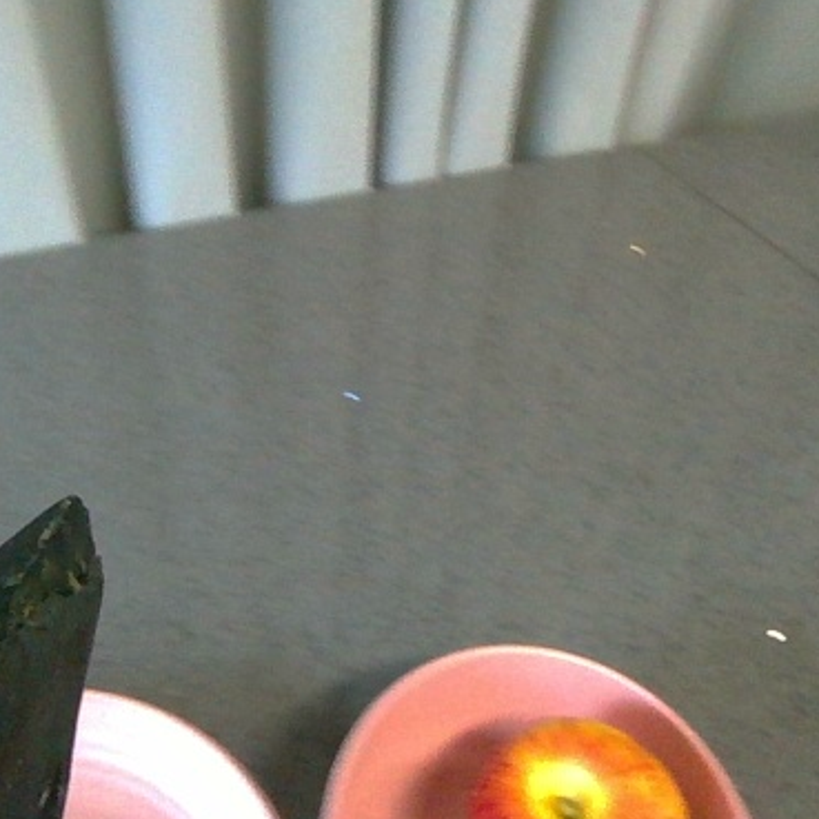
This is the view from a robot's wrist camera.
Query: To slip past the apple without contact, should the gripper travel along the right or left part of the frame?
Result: left
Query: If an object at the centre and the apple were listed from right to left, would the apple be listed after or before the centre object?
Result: before
